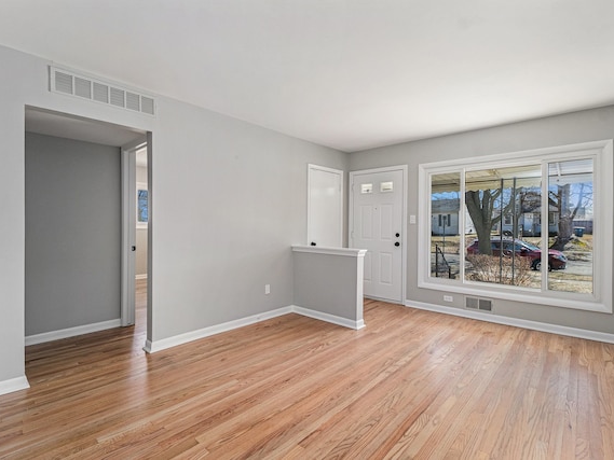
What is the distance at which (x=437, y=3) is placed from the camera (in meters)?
1.91

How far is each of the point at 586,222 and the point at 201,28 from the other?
171 inches

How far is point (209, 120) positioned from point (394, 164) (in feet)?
9.59

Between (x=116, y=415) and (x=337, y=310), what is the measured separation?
2.62 meters

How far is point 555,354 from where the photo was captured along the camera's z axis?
3.20 meters

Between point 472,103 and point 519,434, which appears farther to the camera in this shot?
point 472,103

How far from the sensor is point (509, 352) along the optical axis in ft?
10.6

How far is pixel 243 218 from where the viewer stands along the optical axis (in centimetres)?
400

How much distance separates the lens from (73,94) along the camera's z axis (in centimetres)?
263

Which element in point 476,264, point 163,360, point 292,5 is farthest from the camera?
point 476,264

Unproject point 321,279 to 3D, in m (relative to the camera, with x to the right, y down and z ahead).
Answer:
(0.18, 0.66, 4.34)

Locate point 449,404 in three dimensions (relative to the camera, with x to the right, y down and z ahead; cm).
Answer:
(99, 122, 230)

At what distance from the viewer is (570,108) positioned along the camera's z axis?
361cm

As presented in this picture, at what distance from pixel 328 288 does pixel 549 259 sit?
266 cm

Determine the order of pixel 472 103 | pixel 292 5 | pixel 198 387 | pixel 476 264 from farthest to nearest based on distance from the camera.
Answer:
pixel 476 264 > pixel 472 103 > pixel 198 387 > pixel 292 5

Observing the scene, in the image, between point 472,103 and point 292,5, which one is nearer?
point 292,5

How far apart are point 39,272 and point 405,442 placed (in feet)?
12.8

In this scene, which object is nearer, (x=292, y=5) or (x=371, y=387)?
(x=292, y=5)

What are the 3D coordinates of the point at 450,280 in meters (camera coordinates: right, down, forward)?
(2.04, 0.72, 4.71)

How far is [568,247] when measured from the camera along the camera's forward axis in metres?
3.85

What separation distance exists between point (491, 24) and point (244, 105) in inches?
91.3

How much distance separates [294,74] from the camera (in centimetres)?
281

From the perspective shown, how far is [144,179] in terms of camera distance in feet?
22.7
